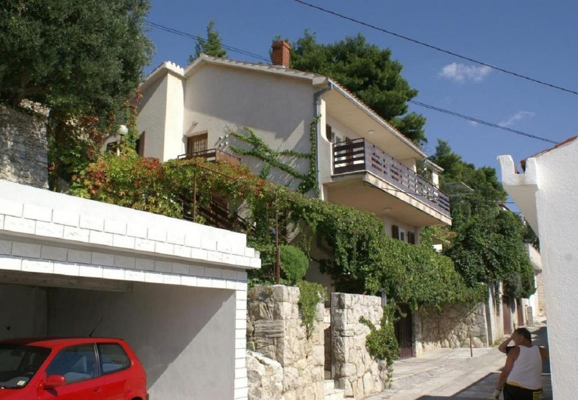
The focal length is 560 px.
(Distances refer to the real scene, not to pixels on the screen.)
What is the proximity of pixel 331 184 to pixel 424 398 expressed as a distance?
322 inches

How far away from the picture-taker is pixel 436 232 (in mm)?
29641

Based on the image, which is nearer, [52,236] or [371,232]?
[52,236]

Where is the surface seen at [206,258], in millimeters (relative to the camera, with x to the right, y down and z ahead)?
(-1392, 992, 9531)

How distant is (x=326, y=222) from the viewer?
16.0m

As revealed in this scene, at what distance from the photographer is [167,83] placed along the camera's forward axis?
2191 centimetres

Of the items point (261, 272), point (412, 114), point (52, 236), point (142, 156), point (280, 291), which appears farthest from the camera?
point (412, 114)

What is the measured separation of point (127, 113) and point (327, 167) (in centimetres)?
762

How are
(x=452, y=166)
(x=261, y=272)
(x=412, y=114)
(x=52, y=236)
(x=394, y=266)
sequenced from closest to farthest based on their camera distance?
(x=52, y=236) → (x=261, y=272) → (x=394, y=266) → (x=412, y=114) → (x=452, y=166)

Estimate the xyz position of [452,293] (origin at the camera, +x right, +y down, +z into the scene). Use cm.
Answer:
(615, 351, 2114)

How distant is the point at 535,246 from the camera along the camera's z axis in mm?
45656

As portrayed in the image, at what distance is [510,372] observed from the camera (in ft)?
25.2

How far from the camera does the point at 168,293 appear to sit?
10547mm

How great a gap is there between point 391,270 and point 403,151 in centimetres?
1050

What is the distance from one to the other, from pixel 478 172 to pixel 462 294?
2968 cm

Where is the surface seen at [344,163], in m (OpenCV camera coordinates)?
(1.91, -1.27, 19.38)

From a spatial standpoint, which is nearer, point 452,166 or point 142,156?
point 142,156

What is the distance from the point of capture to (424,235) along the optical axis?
2661cm

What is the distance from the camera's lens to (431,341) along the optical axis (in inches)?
881

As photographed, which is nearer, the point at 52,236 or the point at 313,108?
the point at 52,236

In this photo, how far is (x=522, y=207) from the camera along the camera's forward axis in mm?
8305

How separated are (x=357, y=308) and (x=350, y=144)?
6929mm

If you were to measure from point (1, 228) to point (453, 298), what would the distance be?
1782cm
